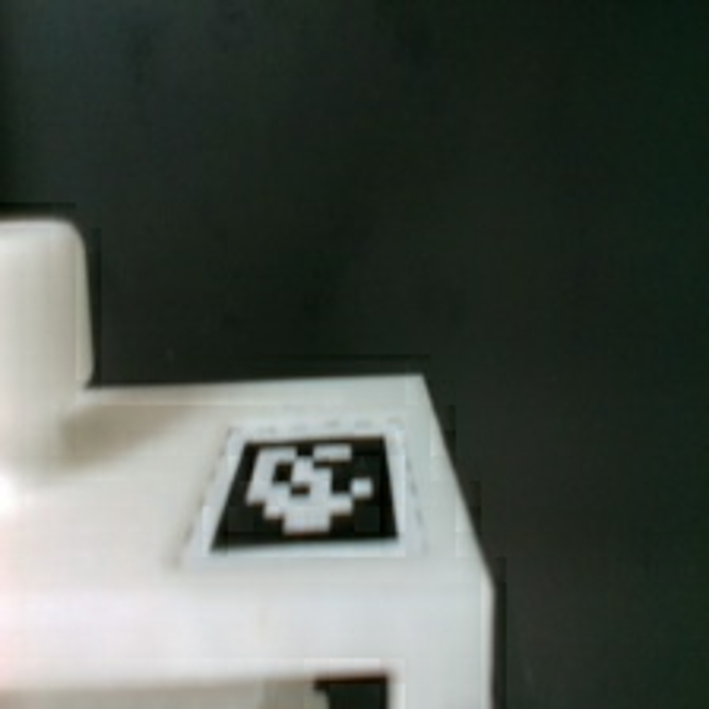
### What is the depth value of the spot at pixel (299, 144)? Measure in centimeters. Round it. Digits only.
13

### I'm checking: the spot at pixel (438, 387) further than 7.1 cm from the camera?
yes

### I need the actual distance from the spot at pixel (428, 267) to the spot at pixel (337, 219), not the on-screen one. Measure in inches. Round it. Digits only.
1

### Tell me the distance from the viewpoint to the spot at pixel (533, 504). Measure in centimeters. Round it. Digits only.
14

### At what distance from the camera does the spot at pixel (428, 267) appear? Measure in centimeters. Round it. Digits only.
13

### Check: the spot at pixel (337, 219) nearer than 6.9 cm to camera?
no

